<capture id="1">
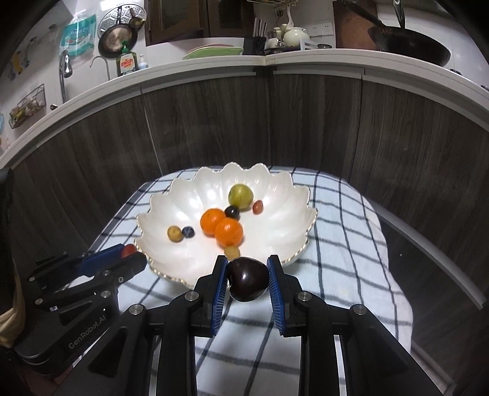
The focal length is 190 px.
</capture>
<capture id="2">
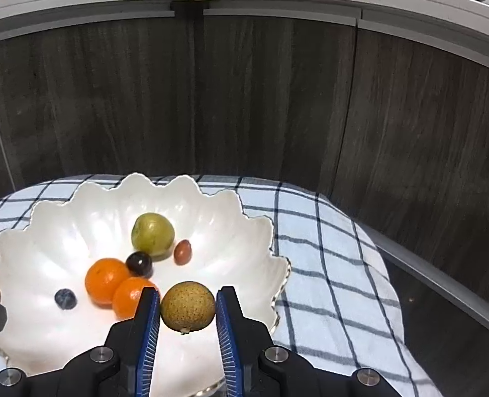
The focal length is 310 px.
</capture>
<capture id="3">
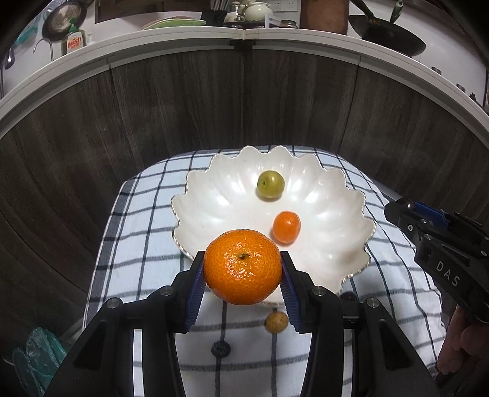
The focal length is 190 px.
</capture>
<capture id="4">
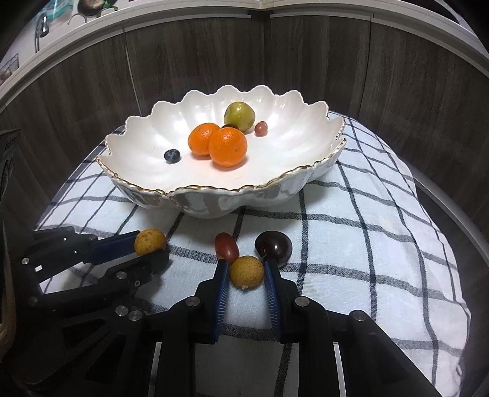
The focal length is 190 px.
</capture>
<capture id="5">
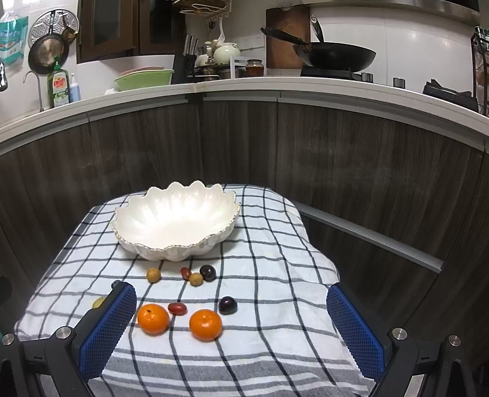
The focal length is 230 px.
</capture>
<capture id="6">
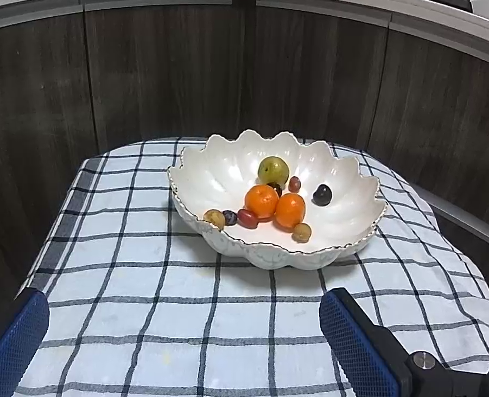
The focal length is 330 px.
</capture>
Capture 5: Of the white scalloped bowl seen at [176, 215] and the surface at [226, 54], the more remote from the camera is the surface at [226, 54].
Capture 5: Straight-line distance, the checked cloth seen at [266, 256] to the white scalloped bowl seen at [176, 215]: 0.264 m.
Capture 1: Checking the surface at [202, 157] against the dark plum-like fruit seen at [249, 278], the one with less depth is the dark plum-like fruit seen at [249, 278].
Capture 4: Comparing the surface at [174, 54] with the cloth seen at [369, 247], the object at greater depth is the surface at [174, 54].
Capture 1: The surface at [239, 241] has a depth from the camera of 0.287 m.
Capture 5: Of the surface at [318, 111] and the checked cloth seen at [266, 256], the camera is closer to the checked cloth seen at [266, 256].
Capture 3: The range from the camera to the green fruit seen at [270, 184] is 0.305 m.
